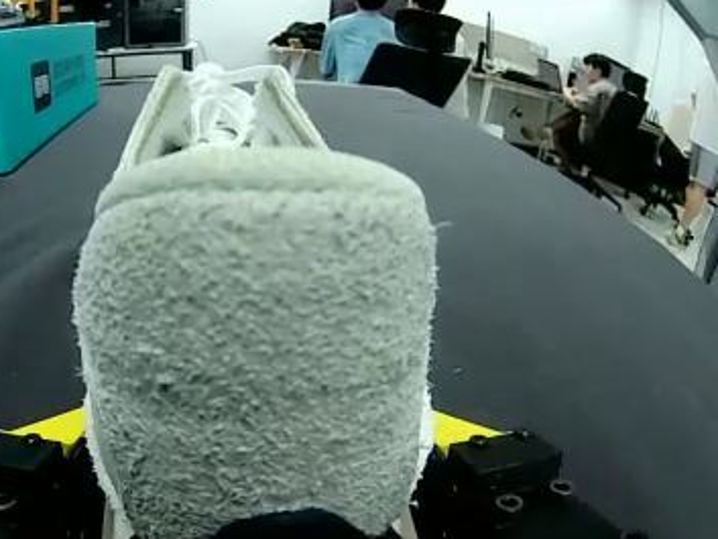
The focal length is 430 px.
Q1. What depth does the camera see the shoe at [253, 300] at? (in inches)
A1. 2.2 in

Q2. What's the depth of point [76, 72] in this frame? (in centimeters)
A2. 44.9 cm

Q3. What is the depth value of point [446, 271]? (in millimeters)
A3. 268 mm

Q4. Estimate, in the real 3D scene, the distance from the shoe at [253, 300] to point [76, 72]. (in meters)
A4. 0.602 m

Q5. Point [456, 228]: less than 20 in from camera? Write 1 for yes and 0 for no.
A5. 1

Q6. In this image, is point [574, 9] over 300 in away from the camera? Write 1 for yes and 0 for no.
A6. 0

